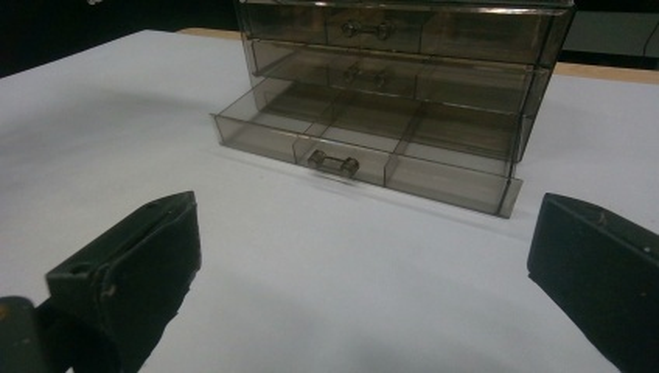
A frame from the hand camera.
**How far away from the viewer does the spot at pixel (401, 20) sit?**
Approximately 8.7 inches

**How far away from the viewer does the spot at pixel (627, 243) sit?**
Approximately 2.5 inches

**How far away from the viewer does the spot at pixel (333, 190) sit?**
Approximately 9.3 inches

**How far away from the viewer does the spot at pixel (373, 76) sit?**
Approximately 10.0 inches

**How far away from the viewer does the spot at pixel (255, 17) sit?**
Approximately 10.6 inches

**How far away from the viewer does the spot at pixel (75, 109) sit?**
Approximately 14.4 inches

